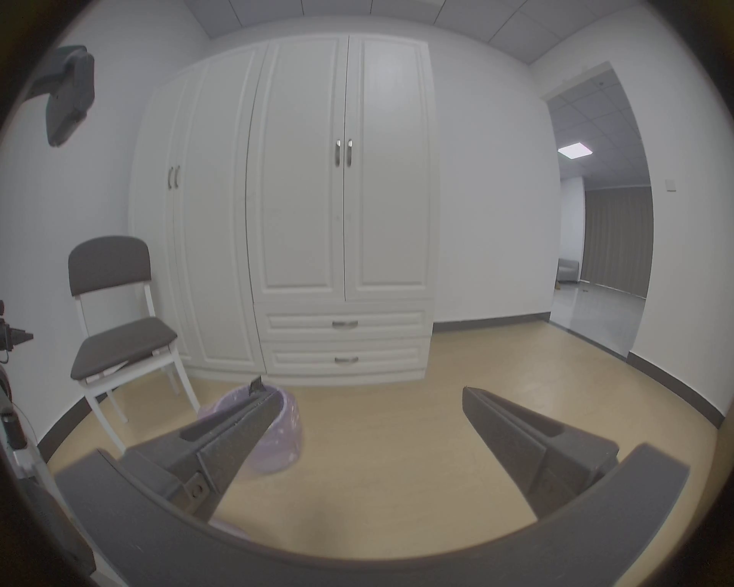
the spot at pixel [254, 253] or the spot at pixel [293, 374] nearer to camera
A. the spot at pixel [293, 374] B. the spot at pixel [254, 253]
B
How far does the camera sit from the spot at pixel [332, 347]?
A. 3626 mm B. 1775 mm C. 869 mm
C
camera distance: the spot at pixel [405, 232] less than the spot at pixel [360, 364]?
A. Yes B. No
A
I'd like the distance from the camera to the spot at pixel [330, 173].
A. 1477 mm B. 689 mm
B
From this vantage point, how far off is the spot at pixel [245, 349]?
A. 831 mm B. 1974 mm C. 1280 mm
A
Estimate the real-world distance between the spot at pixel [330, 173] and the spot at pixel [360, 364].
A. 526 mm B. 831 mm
B
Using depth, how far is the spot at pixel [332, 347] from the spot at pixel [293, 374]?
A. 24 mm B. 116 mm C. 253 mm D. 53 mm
C
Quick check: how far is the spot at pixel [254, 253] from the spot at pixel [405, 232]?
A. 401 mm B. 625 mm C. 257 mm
B
